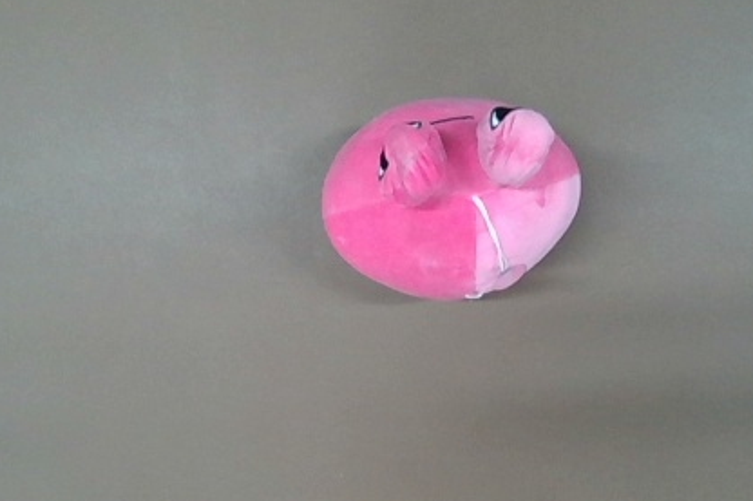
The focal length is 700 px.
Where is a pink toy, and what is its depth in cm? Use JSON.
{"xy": [449, 194], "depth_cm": 45.9}
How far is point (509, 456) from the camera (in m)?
0.630
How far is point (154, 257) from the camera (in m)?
0.617
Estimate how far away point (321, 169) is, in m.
0.599
